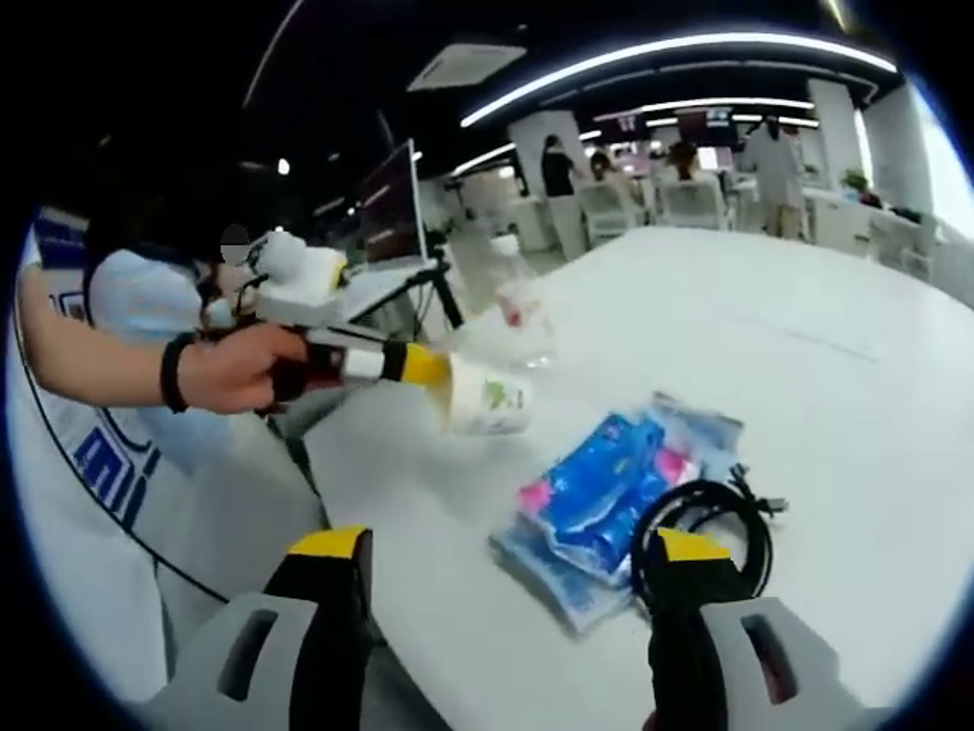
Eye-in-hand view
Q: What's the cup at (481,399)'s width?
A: The cup at (481,399) is roughly 5.5 centimeters across.
